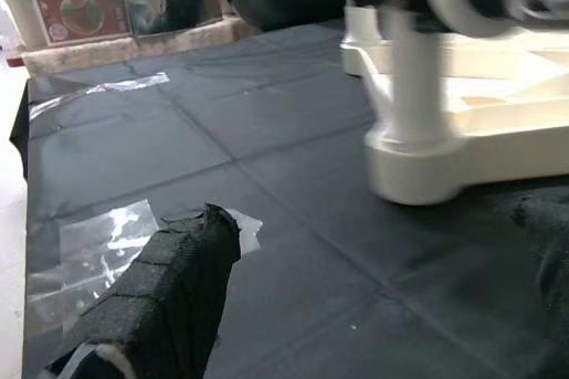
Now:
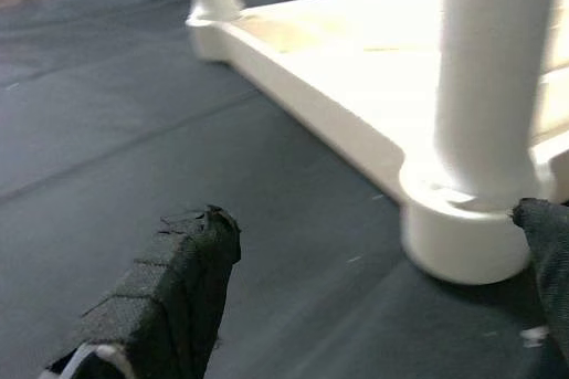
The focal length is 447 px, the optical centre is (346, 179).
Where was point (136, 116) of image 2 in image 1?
[331, 116]
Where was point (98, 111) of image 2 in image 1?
[303, 110]
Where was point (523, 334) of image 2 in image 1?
out of view
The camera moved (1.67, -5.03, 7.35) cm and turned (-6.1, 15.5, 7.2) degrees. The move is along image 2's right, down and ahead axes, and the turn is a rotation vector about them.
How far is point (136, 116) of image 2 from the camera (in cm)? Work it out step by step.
In image 1: (331, 116)
Lens distortion: small
With the camera's turn undone = (331, 116) rotated by (6.1, -15.5, -7.2) degrees = (192, 72)
Parallax in x = 192 - 136 = 56 px
Pixels from centre = 192 - 346 = -154 px
Depth = (focal length * move right - pixels from centre * move ahead) / parallax = (447 * 1.67 - (-154) * 7.35) / 56 = (746.49 - (-1131.9)) / 56 = 1878.39 / 56 = 33.5 cm
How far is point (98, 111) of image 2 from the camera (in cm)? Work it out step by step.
In image 1: (303, 110)
Lens distortion: small
With the camera's turn undone = (303, 110) rotated by (6.1, -15.5, -7.2) degrees = (160, 68)
Parallax in x = 160 - 98 = 62 px
Pixels from centre = 160 - 346 = -186 px
Depth = (focal length * move right - pixels from centre * move ahead) / parallax = (447 * 1.67 - (-186) * 7.35) / 62 = (746.49 - (-1367.1)) / 62 = 2113.59 / 62 = 34.1 cm
